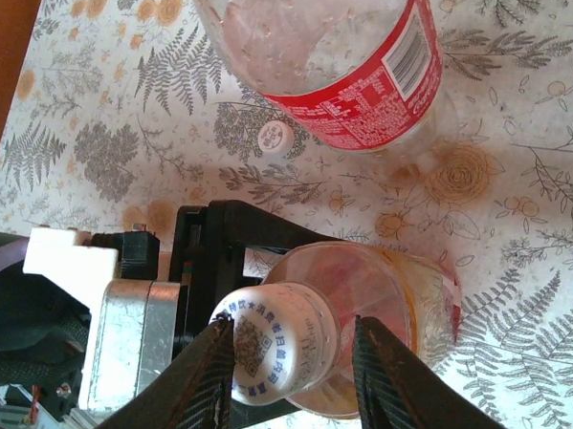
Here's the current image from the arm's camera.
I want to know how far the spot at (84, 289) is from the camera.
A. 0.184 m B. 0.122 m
B.

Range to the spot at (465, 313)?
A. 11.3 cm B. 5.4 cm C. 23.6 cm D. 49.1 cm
C.

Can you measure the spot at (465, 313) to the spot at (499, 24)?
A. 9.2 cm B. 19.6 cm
B.

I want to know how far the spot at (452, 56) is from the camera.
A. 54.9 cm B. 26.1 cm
B.

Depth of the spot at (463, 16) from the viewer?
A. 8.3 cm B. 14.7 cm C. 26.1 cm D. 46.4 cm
C.

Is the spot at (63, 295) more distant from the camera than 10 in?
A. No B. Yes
A.

